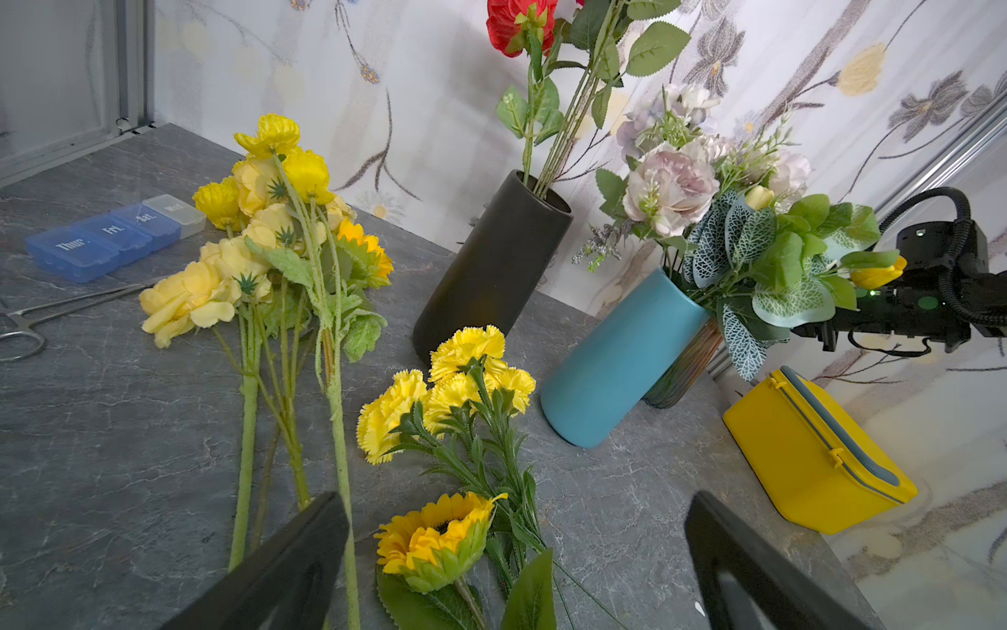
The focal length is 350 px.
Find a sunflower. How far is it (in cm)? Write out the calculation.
Position in the image: (431, 543)
Edge pixels: (431, 503), (463, 574)
Size in pixels = √((463 − 431)² + (574 − 503)²) = 78 px
Actual size ≈ 5.1 cm
Depth = focal length × actual size / size in pixels = 350 × 5.1 / 78 = 22.9 cm
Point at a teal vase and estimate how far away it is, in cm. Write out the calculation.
Position in the image: (610, 370)
Edge pixels: (556, 431), (681, 292)
Size in pixels = √((681 − 556)² + (431 − 292)²) = 187 px
Actual size ≈ 19.9 cm
Depth = focal length × actual size / size in pixels = 350 × 19.9 / 187 = 37.2 cm
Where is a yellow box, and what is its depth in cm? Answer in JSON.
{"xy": [830, 480], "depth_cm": 53.5}
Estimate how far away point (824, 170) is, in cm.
66.5
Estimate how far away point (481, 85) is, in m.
0.502
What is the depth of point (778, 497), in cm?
58.5
